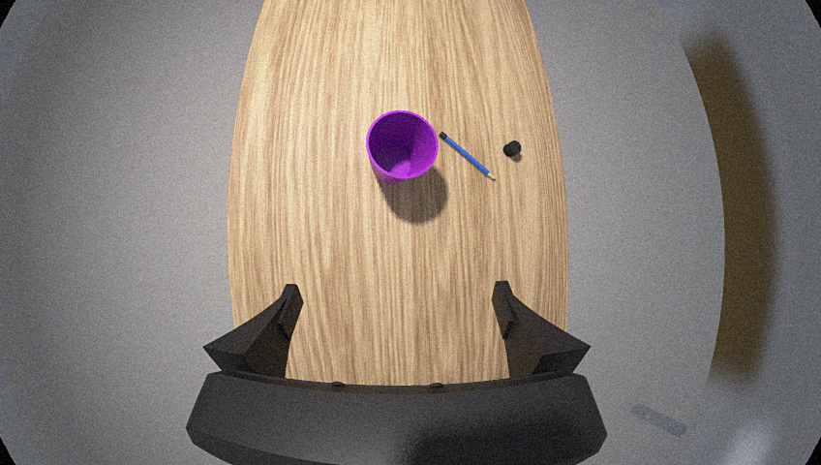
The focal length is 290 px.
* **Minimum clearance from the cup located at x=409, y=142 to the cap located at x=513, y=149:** 15.3 cm
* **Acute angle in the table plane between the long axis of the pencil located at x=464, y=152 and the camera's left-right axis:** 37 degrees
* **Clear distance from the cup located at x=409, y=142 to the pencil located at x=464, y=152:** 5.5 cm
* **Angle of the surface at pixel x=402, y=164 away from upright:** 90 degrees
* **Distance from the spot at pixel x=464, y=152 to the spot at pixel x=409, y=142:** 9.2 cm
